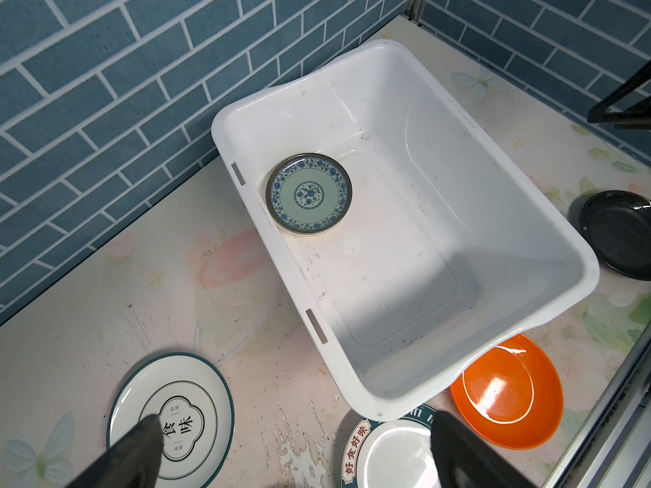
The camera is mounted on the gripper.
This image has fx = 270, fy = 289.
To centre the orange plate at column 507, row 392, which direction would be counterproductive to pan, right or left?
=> left
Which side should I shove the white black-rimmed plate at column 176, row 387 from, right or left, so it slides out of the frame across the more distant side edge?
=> left
